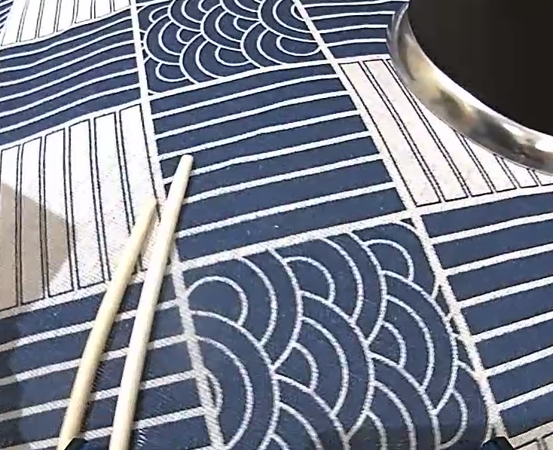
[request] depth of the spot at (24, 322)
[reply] 12.5 cm
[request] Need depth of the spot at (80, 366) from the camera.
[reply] 11.6 cm
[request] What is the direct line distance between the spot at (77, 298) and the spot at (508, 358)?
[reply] 12.8 cm
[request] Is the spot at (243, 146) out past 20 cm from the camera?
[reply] no
